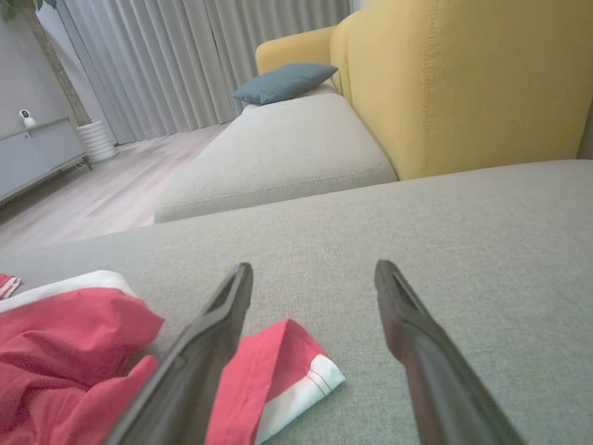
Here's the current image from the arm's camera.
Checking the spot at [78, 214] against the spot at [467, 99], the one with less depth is the spot at [467, 99].
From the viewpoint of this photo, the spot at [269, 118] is 1158mm away.
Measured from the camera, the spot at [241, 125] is 1189mm away.
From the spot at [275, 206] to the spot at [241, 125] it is 819mm.
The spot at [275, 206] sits 465mm from the camera.
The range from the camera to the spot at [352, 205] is 399mm.
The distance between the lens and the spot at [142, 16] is 3299mm.
